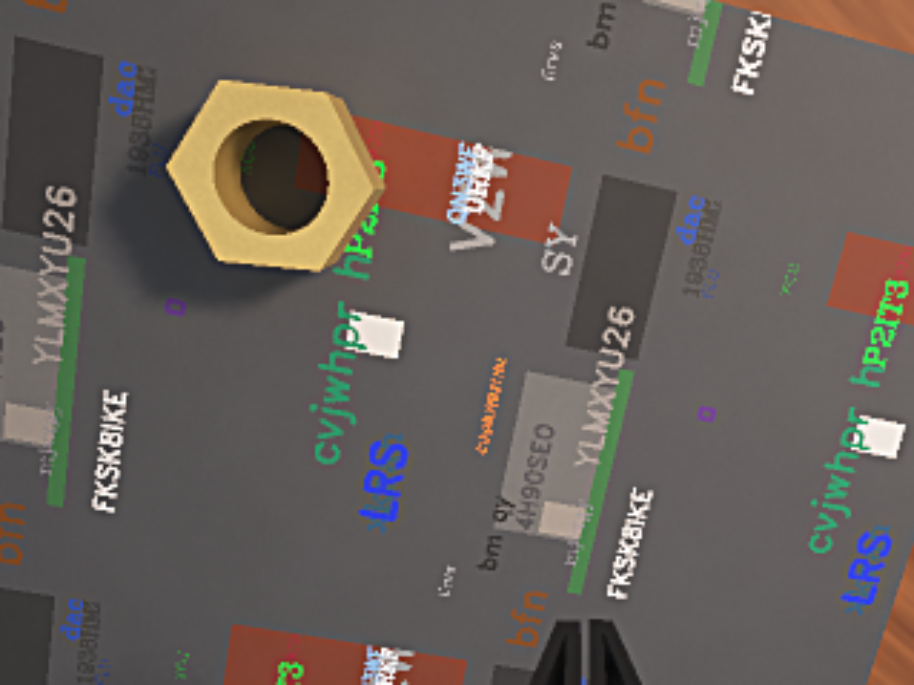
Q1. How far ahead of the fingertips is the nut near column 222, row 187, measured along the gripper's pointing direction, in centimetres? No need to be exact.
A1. Roughly 6 cm.

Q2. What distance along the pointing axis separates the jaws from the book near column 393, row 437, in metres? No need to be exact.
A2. It's 0.06 m.

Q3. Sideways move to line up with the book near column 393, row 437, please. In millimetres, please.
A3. That's 33 mm left.

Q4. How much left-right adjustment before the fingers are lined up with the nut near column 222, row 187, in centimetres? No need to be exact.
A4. It's 5 cm left.

